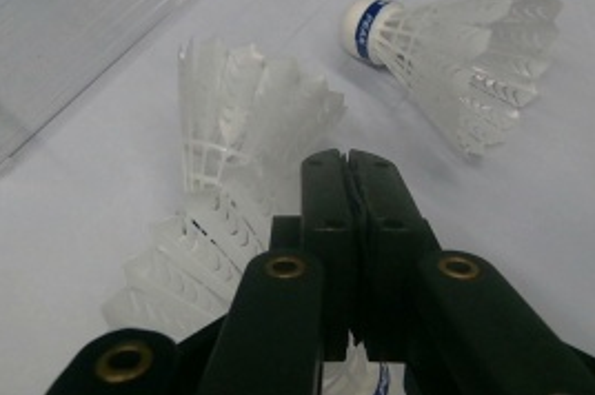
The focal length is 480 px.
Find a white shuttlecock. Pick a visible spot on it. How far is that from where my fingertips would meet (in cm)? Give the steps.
Where the fingertips would meet: pixel (343, 216), depth: about 11.2 cm
White shuttlecock: pixel (460, 47), depth: about 15.1 cm
Ahead = object depth - fingertip depth = 15.1 - 11.2 = 3.9 cm
Right of the fingertips: about 4.0 cm
Down from the fingertips: about -5.0 cm
Total distance = sqrt(ahead^2 + right^2 + down^2) = sqrt(3.9^2 + 4.0^2 + (-5.0)^2) = 7.5 cm
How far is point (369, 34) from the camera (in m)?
0.189
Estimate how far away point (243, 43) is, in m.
0.223
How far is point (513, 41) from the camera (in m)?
0.185
